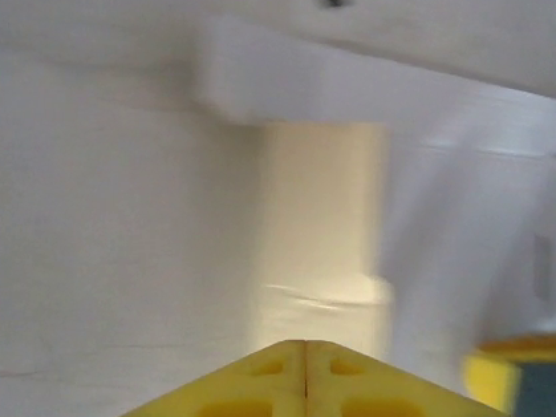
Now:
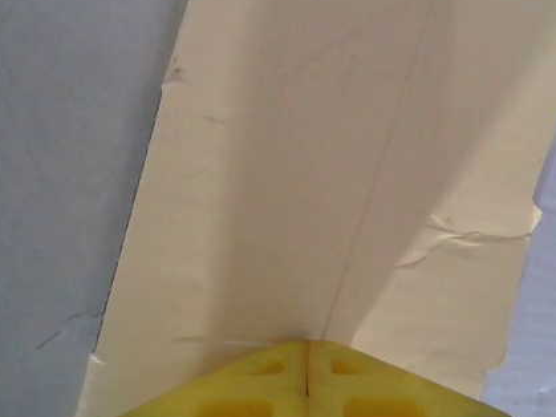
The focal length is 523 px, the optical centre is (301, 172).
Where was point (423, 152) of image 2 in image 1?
[414, 194]
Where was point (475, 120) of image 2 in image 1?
[433, 189]
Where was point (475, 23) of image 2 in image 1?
[436, 155]
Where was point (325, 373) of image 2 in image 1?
on the gripper
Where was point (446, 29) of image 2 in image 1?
[427, 154]
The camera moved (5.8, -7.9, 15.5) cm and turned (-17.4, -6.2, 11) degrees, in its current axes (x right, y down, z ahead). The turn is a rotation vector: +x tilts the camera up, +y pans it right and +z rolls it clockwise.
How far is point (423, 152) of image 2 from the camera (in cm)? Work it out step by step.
Match in image 1: (414, 194)
Lens distortion: small
Without the rotation = (414, 194) rotated by (17.4, 6.2, -11) degrees = (467, 1)
Shift in y = 1 - 152 = -151 px
Pixels from centre = 1 - 172 = -171 px
Depth = (focal length * move down - pixels from centre * move ahead) / shift = (523 * (-7.9) - (-171) * 15.5) / (-151) = (-4131.7 - (-2650.5)) / (-151) = -1481.2 / (-151) = 9.8 cm
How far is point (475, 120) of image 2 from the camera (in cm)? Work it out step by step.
Match in image 1: (433, 189)
Lens distortion: small
Without the rotation = (433, 189) rotated by (17.4, 6.2, -11) degrees = (488, -9)
Shift in y = -9 - 120 = -129 px
Pixels from centre = -9 - 172 = -181 px
Depth = (focal length * move down - pixels from centre * move ahead) / shift = (523 * (-7.9) - (-181) * 15.5) / (-129) = (-4131.7 - (-2805.5)) / (-129) = -1326.2 / (-129) = 10.3 cm
